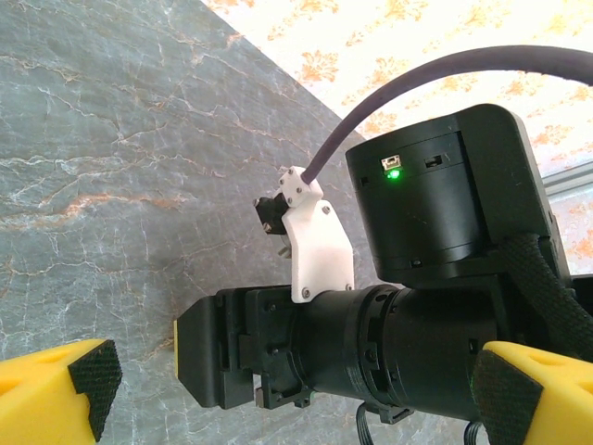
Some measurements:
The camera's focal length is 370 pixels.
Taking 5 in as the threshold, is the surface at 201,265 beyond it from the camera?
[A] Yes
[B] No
A

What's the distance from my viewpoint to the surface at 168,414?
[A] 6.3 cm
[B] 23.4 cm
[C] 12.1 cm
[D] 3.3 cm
B

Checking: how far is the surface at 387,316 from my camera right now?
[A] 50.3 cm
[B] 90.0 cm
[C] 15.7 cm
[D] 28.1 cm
C

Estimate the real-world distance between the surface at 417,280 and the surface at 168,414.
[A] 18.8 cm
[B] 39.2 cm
A

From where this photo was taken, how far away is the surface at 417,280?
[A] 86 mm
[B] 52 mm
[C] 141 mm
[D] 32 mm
C

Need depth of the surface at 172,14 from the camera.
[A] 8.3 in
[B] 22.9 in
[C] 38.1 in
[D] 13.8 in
D

